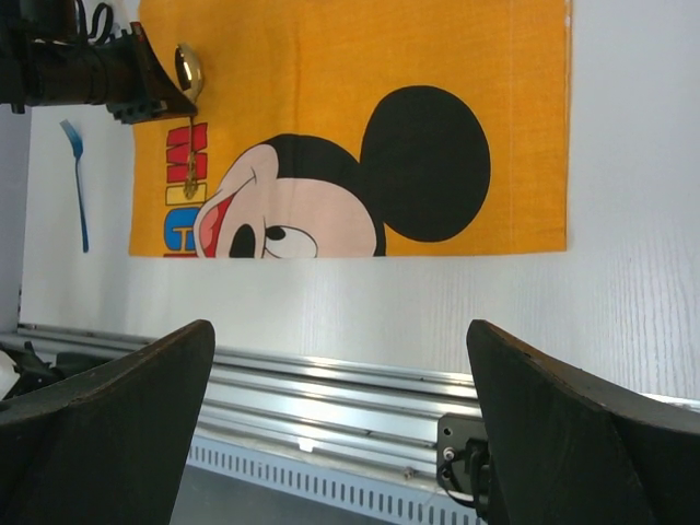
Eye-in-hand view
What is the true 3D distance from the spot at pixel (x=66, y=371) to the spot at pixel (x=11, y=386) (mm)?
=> 95
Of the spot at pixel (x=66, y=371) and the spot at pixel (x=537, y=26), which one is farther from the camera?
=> spot at pixel (x=66, y=371)
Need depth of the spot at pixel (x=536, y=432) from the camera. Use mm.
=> 96
